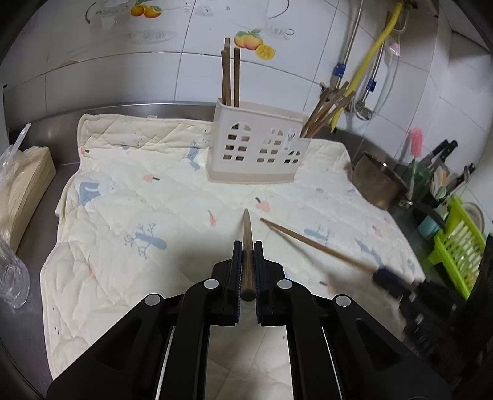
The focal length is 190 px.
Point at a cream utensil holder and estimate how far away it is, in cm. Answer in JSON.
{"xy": [256, 148], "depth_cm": 32.1}
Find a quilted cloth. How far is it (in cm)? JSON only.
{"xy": [139, 200], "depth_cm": 26.1}
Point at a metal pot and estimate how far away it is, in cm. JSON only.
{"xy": [376, 182], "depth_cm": 40.7}
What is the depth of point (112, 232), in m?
0.206
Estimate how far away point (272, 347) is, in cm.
15.4
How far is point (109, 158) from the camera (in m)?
0.295
